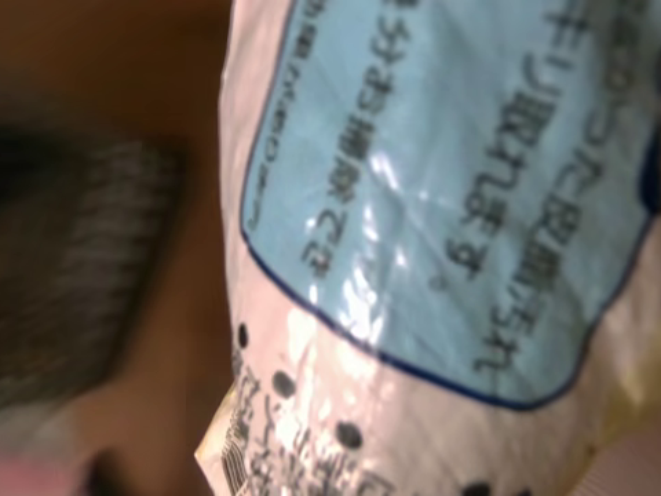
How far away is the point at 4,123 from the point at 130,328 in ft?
0.904

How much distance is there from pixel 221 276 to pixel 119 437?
10.44 inches

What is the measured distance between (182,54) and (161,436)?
19.64 inches

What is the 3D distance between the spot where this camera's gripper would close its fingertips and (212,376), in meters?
0.394

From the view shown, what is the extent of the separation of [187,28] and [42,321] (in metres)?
0.433

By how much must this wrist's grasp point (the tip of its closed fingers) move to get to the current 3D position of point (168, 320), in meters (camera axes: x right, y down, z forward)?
(-0.193, 0.050, 0.438)

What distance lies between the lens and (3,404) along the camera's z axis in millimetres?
537

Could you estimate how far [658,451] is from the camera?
20.5 centimetres

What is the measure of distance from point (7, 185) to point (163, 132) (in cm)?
22.8

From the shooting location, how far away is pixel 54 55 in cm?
73.1

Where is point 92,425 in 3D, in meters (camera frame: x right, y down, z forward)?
(-0.320, 0.239, 0.622)

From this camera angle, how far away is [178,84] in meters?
0.631

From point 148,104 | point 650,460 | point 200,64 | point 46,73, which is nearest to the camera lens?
point 650,460

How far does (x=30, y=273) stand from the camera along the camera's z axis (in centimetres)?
50.0

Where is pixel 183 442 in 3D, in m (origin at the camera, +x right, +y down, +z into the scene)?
(-0.151, 0.202, 0.471)

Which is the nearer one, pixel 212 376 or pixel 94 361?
pixel 212 376

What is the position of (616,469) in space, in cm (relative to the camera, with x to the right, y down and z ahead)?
(14.4, 11.2, 21.5)

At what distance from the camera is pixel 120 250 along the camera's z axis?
0.561m

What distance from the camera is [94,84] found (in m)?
0.791

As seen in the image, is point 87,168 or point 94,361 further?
point 94,361

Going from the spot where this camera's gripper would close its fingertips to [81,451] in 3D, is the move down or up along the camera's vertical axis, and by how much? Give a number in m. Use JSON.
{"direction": "down", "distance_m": 0.244}

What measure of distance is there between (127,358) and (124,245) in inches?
5.78

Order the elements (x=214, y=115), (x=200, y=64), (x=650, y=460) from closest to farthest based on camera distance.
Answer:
1. (x=650, y=460)
2. (x=214, y=115)
3. (x=200, y=64)

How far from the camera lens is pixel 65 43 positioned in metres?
0.733

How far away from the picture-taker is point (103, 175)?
0.520 m

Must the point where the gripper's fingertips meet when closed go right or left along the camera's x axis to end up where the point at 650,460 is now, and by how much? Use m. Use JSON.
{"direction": "right", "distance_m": 0.150}

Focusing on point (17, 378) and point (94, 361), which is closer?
point (17, 378)
